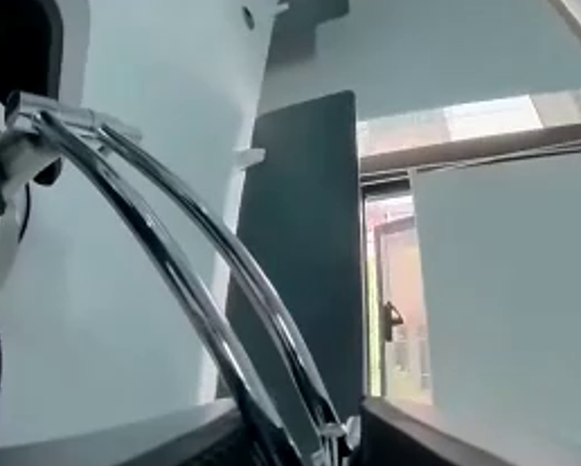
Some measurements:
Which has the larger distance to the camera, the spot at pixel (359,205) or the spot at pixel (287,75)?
the spot at pixel (287,75)
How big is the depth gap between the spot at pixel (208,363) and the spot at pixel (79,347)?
202 millimeters
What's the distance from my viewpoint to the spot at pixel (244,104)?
788 millimeters
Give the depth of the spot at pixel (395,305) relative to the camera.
1056 millimeters
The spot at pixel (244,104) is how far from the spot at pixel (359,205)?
412 millimeters
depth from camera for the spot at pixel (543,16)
817 millimeters
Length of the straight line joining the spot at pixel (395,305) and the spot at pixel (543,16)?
1082 millimeters
